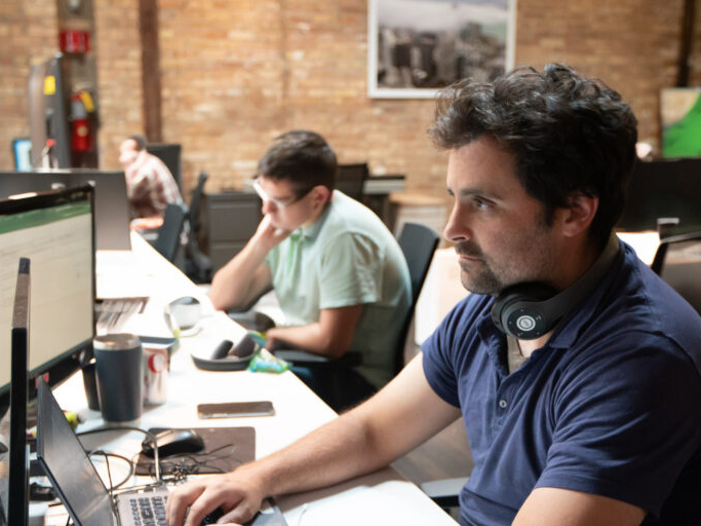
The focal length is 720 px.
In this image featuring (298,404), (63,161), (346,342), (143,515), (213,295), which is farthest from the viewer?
(63,161)

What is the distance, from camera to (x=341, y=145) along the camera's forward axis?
21.0 ft

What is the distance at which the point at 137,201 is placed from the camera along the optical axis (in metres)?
4.69

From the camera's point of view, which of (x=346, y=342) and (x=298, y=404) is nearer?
(x=298, y=404)

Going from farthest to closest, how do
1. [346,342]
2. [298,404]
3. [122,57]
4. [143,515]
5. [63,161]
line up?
[122,57] → [63,161] → [346,342] → [298,404] → [143,515]

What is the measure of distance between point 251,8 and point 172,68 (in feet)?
2.65

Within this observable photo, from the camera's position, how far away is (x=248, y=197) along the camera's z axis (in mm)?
5729

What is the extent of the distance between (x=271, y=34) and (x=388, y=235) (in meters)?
4.13

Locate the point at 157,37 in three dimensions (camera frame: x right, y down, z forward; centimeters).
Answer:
(-155, -181, 566)

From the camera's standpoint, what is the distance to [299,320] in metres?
2.45

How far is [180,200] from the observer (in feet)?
16.2

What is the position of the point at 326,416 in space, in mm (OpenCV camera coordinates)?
(-51, 324, 1521)

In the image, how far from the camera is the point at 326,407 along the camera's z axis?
5.17ft

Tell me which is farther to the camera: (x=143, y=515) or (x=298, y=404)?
(x=298, y=404)

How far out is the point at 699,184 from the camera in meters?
3.36

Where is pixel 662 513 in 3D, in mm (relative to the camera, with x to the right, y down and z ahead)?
(439, 353, 1051)

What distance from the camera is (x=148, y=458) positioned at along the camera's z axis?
1.31m

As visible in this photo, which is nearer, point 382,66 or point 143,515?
point 143,515

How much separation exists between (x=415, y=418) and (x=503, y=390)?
0.82 feet

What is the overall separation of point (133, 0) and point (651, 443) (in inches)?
220

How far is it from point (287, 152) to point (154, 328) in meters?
0.67

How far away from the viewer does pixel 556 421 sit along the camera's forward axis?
3.45 feet

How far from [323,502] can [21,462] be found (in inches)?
26.7
